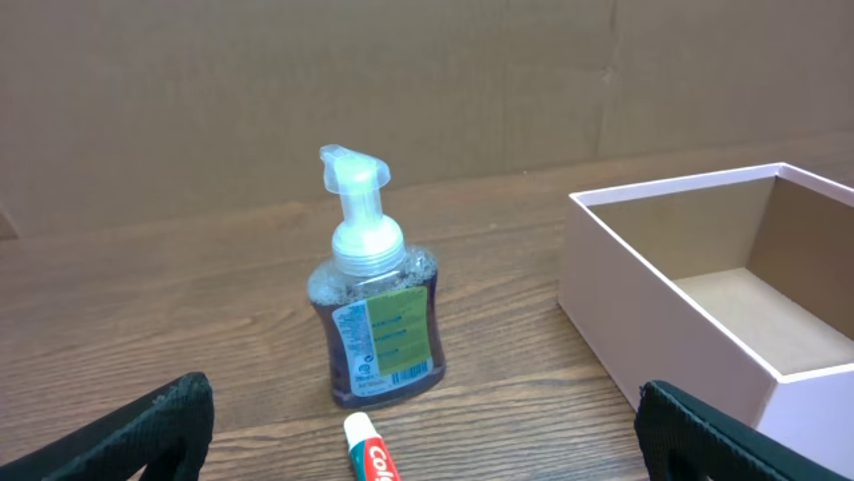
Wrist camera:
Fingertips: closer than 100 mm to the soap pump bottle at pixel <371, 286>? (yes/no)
No.
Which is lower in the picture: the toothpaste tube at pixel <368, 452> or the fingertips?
The toothpaste tube at pixel <368, 452>.
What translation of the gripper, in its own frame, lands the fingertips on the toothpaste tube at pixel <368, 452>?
Left by 33 mm, down by 143 mm, forward by 97 mm.
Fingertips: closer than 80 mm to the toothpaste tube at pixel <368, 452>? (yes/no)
No.
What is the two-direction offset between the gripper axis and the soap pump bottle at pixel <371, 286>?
Left by 33 mm, down by 62 mm.
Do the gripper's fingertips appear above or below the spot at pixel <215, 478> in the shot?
Above.
